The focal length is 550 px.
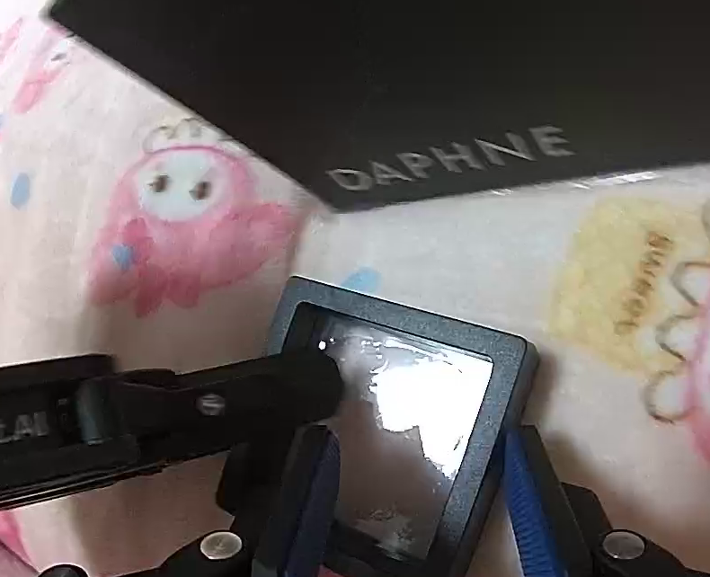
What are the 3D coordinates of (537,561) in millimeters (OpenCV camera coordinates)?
(28, 44, 77)

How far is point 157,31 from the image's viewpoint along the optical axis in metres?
0.106

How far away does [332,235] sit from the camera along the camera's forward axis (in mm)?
148

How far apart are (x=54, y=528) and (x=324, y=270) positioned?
132mm

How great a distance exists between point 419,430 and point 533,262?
0.046 m

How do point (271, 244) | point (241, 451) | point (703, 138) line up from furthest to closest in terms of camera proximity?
point (271, 244)
point (241, 451)
point (703, 138)

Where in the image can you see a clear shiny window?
[404,442]

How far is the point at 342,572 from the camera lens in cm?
11.7

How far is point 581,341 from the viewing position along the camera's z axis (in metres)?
0.107

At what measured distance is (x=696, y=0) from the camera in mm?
71

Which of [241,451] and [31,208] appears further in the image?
[31,208]

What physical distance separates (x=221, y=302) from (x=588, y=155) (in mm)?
104

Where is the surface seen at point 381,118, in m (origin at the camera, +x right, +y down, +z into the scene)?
(0.006, -0.039, 0.122)

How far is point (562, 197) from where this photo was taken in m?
0.122

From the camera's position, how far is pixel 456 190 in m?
0.142

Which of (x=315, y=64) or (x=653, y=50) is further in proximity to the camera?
(x=315, y=64)

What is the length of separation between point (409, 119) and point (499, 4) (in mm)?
39

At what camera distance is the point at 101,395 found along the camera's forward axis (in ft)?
0.348
